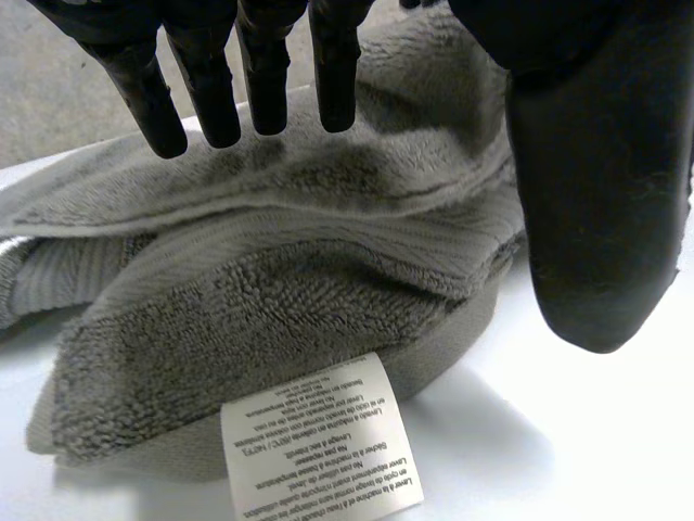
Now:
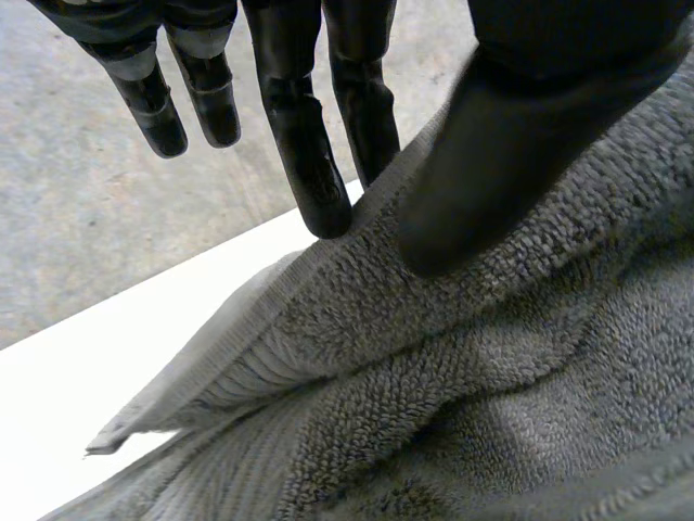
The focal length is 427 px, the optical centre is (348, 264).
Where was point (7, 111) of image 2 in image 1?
out of view
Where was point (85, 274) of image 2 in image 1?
[73, 114]
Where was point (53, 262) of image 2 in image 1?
[43, 96]
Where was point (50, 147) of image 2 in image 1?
out of view
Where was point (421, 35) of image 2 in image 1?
out of view
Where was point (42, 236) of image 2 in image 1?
[32, 67]
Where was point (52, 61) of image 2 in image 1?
out of view
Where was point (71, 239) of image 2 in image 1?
[61, 76]
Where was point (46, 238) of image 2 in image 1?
[36, 70]
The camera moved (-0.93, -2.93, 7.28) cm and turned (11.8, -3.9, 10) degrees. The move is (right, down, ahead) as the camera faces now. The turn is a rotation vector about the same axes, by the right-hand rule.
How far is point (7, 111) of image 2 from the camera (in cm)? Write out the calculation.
Match in image 1: out of view, so can't triangulate
Depth ≈ 50.6 cm
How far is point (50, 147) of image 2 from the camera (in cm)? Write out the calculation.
Match in image 1: out of view, so can't triangulate
Depth ≈ 53.2 cm
